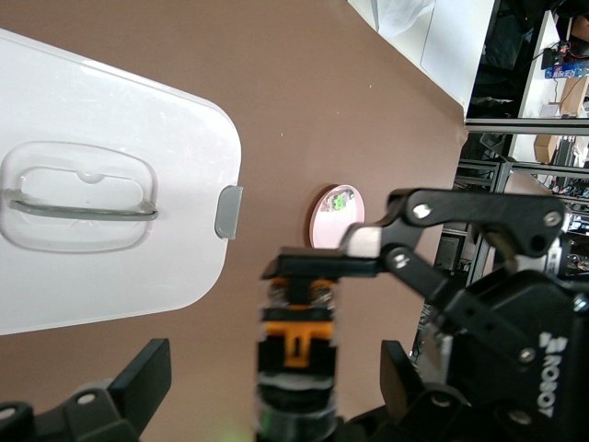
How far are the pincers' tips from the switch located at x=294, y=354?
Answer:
1.0 centimetres away.
